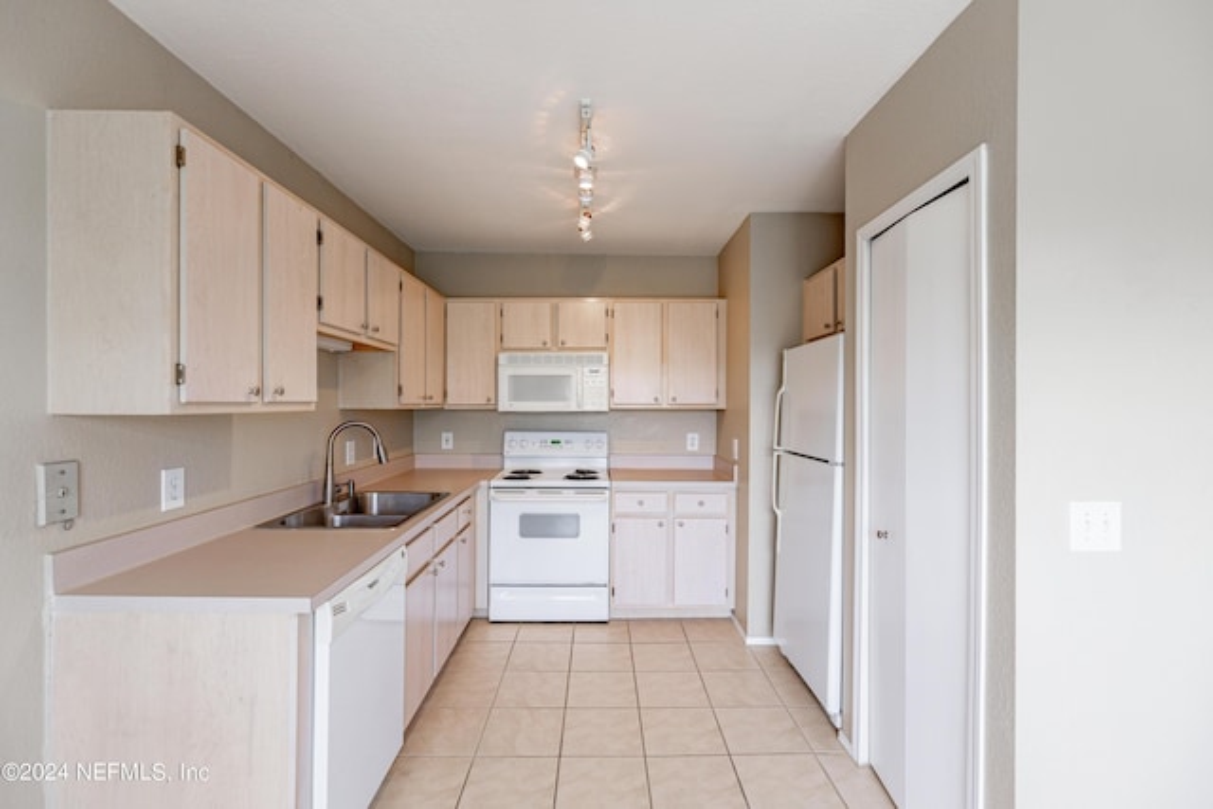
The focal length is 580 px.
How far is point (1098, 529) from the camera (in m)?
1.40
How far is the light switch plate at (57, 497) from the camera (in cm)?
145.8
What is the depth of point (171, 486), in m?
1.86
